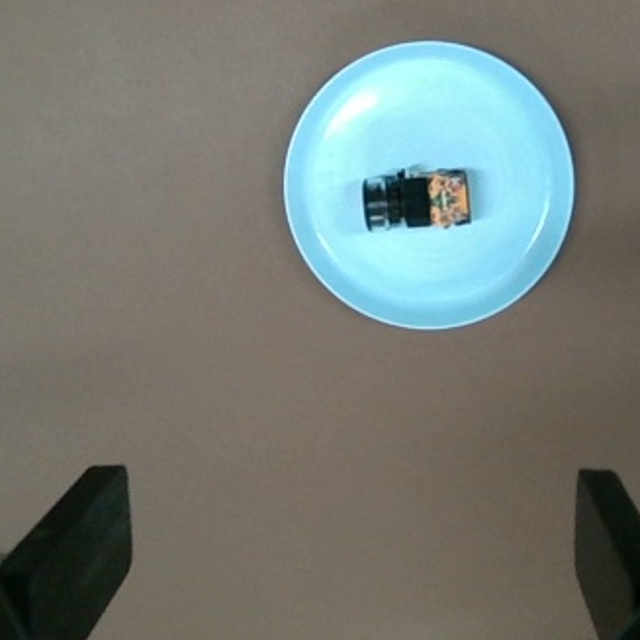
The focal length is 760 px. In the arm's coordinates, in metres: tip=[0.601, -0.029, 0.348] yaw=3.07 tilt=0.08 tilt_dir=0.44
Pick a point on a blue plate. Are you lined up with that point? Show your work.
Blue plate: pixel (415, 106)
Going straight down, the gripper lands at: (422, 251)
Offset right in the picture ~ -0.003 m
Offset up in the picture ~ 0.095 m
Picture right, in the arm's axes = (cos(yaw), sin(yaw)) = (cos(3.07), sin(3.07)) = (-0.997, 0.072)
Picture up, in the arm's axes = (-sin(yaw), cos(yaw)) = (-0.072, -0.997)
Move = offset right * picture right + offset up * picture up = -0.003 * (-0.997, 0.072) + 0.095 * (-0.072, -0.997) = (-0.004, -0.095) m
New position = tip + move = (0.601, -0.029) + (-0.004, -0.095) = (0.597, -0.124) m
Length of the move = sqrt((-0.004)**2 + (-0.095)**2) = 0.095 m
Lined up (within 0.02 m)? 0.095 >= 0.02, so no
